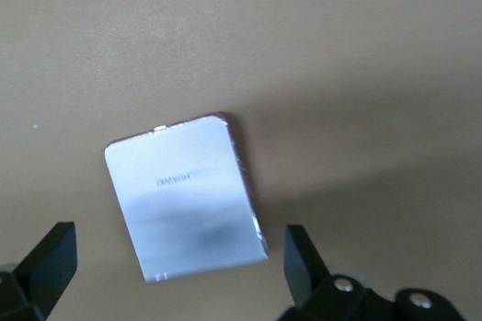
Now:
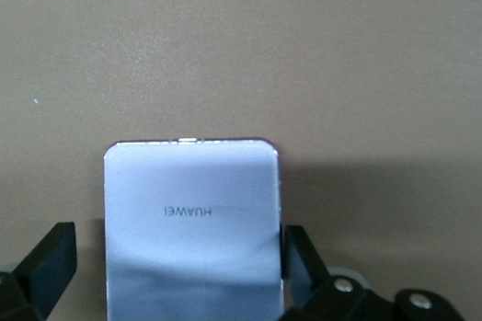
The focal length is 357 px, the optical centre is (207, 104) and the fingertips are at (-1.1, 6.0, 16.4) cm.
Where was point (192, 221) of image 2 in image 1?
[178, 186]
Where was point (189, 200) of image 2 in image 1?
[172, 171]
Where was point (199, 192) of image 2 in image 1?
[177, 164]
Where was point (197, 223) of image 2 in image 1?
[182, 186]
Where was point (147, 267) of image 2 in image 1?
[158, 231]
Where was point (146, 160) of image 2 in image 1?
[134, 150]
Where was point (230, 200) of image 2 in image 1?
[200, 165]
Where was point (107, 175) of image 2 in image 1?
[110, 169]
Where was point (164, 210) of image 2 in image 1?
[156, 182]
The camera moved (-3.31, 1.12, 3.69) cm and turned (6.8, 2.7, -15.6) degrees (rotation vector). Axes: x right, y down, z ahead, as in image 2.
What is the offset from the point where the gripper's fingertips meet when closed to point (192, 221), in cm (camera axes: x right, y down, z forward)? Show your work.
In image 1: (178, 186)
Lens distortion: small
Without the rotation = (178, 186) rotated by (-6.8, -2.7, 15.6) degrees = (132, 218)
Shift in x = 132 − 192 = -60 px
Pixels from centre = 132 − 207 = -75 px
Depth = (focal length × move right − pixels from centre × move ahead) ÷ shift = (357 × (-3.31) − (-75) × 3.69) ÷ (-60) = (-1181.67 − (-276.75)) ÷ (-60) = -904.92 ÷ (-60) = 15.1 cm
Right of the camera = (x − centre x) × depth ÷ focal length = (192 − 207) × 15.1 ÷ 357 = -0.6 cm
Down from the camera = (y − centre y) × depth ÷ focal length = (221 − 104) × 15.1 ÷ 357 = 4.9 cm
Offset = (right, down, depth) − fingertips = (-0.6, 4.9, 15.1) − (-1.1, 6.0, 16.4) = (0.5, -1.1, -1.3) cm
Would closing now pinch that exact spot? maybe
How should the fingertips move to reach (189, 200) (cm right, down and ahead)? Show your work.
In image 1: (172, 171)
Lens distortion: small
Without the rotation = (172, 171) rotated by (-6.8, -2.7, 15.6) degrees = (131, 201)
Shift in x = 131 − 189 = -58 px
Pixels from centre = 131 − 207 = -76 px
Depth = (focal length × move right − pixels from centre × move ahead) ÷ shift = (357 × (-3.31) − (-76) × 3.69) ÷ (-58) = (-1181.67 − (-280.44)) ÷ (-58) = -901.23 ÷ (-58) = 15.5 cm
Right of the camera = (x − centre x) × depth ÷ focal length = (189 − 207) × 15.5 ÷ 357 = -0.8 cm
Down from the camera = (y − centre y) × depth ÷ focal length = (200 − 104) × 15.5 ÷ 357 = 4.2 cm
Offset = (right, down, depth) − fingertips = (-0.8, 4.2, 15.5) − (-1.1, 6.0, 16.4) = (0.3, -1.8, -0.9) cm
Would closing now pinch that exact spot? no
